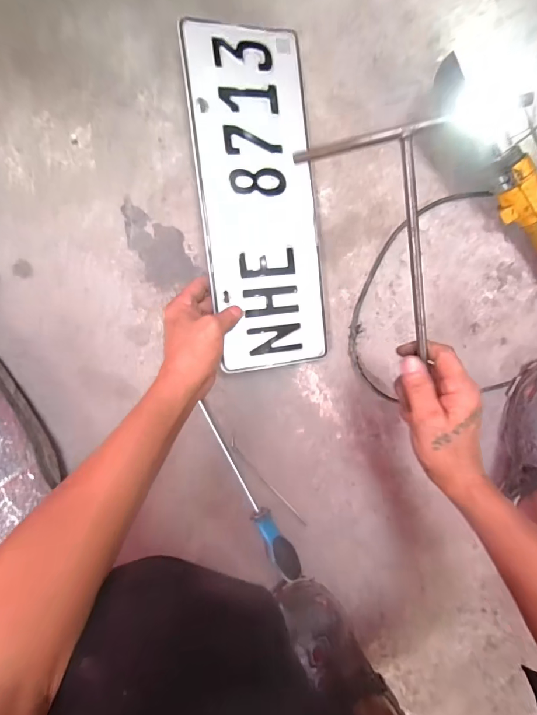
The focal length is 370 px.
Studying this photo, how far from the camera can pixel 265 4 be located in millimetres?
411

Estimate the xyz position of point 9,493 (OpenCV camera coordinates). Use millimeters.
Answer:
(-347, 181, 490)

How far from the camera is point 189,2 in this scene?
15.79 inches

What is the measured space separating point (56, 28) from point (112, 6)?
0.071 meters

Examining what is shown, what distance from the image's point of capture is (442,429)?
0.327 m

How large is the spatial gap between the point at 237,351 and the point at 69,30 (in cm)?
41.1

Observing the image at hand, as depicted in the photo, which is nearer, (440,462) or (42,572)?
(42,572)

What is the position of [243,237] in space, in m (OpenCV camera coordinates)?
(-0.029, -0.140, 0.426)

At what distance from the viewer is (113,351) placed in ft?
1.567

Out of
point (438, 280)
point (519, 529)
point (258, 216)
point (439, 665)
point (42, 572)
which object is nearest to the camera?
point (42, 572)

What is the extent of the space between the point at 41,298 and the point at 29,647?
1.230 ft

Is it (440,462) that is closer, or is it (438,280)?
(440,462)

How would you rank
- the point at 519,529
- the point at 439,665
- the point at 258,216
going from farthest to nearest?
1. the point at 439,665
2. the point at 258,216
3. the point at 519,529

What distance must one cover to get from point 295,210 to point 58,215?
0.947ft

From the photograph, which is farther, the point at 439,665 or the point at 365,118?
the point at 439,665

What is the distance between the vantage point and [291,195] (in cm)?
43.7

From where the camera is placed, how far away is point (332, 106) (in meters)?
0.442

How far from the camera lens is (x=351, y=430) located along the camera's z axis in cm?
50.8

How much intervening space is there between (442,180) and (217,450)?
45.1cm

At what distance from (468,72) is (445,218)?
0.163 m

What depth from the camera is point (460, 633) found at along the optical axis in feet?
1.798

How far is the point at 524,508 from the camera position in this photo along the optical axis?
46.4 centimetres

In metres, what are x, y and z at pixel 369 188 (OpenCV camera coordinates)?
(0.126, -0.212, 0.459)
